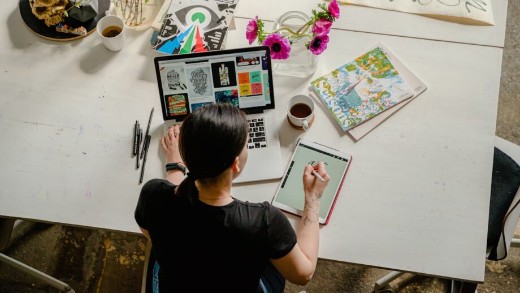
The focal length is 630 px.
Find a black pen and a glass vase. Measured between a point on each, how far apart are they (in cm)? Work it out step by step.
Black pen: pixel (147, 132), depth ≈ 181.6 cm
Glass vase: pixel (297, 48), depth ≈ 185.0 cm
Gap in the image plane ≈ 50.0 cm
Depth gap = 185.0 − 181.6 = 3.4 cm
Total distance = √(gap in the image plane² + depth gap²) = √(50.0² + 3.4²) = 50.1 cm
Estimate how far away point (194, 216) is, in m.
1.516
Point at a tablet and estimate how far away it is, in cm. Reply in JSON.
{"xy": [295, 180], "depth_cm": 175.7}
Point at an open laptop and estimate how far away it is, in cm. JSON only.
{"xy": [228, 87], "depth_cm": 179.7}
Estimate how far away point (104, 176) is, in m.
1.775
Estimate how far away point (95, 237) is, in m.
2.455
